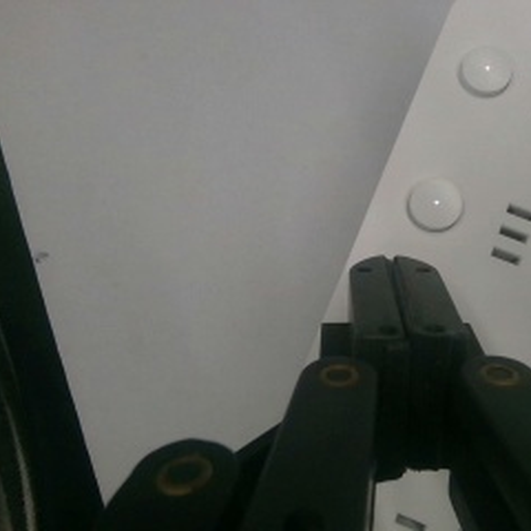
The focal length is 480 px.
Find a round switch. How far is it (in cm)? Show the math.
Location: (434, 202)
Edges: (408, 205), (461, 205)
Span in pixels = 461 − 408 = 53 px
True span ≈ 1.4 cm
Depth = focal length × true span ÷ span in pixels = 480 × 1.4 ÷ 53 = 12.7 cm
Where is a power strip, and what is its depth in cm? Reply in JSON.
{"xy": [505, 193], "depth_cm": 13.1}
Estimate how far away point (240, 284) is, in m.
0.160
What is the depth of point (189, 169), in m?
0.167
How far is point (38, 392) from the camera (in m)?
0.198
